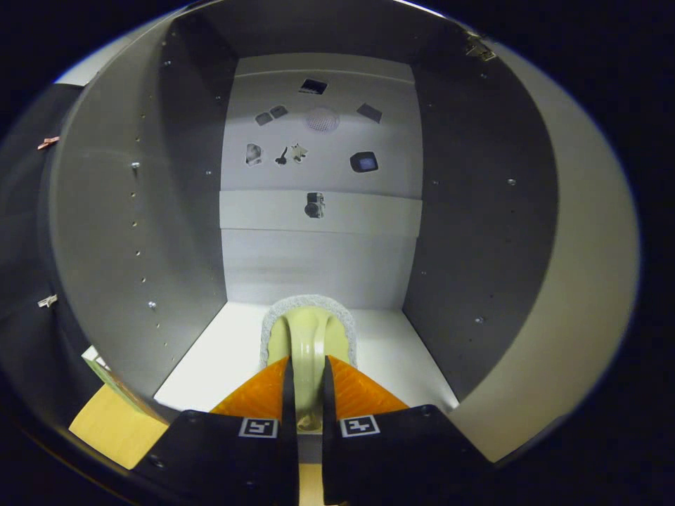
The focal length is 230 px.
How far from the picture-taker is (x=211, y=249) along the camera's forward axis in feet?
1.095

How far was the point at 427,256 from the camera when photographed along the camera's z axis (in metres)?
0.354

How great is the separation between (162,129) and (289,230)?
10.49 inches

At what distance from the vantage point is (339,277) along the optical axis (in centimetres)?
40.5

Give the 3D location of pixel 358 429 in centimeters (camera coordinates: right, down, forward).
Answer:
(1.1, 7.2, 5.9)

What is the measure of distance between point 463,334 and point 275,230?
32.9 cm

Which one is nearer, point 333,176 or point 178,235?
point 178,235

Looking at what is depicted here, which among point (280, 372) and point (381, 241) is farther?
point (381, 241)

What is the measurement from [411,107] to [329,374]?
1.541 feet

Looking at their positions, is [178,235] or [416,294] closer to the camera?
[178,235]

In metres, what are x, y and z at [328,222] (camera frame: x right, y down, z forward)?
(-0.015, -0.058, 0.377)

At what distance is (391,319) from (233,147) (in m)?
0.433

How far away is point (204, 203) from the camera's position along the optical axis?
0.977 ft

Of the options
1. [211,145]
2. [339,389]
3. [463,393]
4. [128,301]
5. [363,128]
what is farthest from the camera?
[363,128]

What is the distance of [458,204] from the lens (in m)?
0.266

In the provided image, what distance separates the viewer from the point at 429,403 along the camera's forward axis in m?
0.185

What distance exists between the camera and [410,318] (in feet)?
1.270

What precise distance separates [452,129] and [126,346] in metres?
0.476

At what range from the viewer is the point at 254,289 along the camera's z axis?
0.396 metres

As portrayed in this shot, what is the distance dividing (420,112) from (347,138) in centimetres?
16.0

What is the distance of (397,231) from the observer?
389 mm

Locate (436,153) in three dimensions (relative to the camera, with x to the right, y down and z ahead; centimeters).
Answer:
(16.0, -17.7, 30.6)

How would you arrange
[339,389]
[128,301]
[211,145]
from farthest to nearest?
[211,145] → [128,301] → [339,389]
